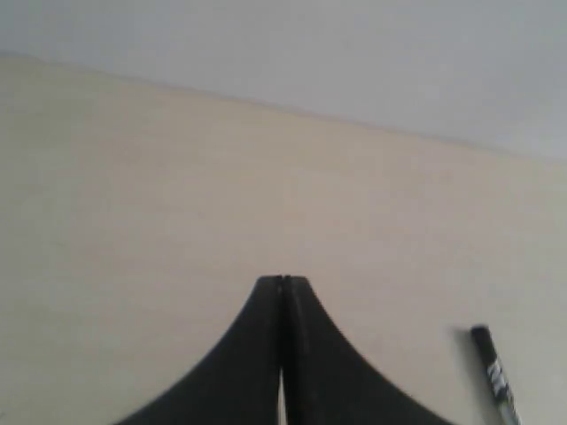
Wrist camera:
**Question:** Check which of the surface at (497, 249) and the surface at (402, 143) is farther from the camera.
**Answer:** the surface at (402, 143)

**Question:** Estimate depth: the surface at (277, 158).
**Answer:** 0.577 metres

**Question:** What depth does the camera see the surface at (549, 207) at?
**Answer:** 0.627 metres

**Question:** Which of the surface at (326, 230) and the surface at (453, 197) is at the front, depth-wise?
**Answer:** the surface at (326, 230)

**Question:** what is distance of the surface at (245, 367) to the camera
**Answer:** 0.074 metres

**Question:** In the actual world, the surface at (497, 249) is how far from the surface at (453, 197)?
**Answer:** 0.089 metres

